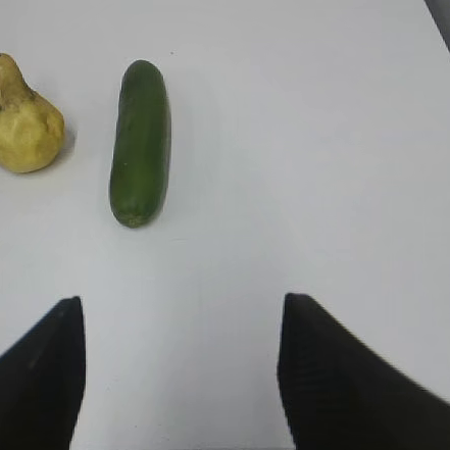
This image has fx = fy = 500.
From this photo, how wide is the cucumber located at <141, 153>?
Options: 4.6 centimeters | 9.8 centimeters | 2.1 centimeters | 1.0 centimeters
4.6 centimeters
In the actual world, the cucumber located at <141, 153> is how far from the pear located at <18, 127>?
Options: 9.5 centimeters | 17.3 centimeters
9.5 centimeters
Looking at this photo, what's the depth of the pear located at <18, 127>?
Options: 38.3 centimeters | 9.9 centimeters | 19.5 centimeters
38.3 centimeters
